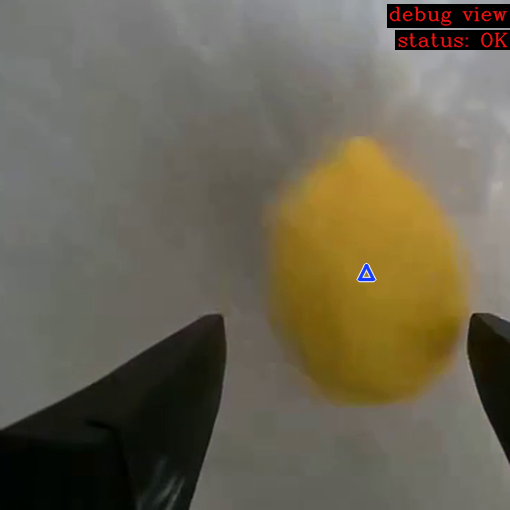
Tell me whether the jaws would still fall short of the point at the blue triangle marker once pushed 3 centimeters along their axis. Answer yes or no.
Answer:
No.
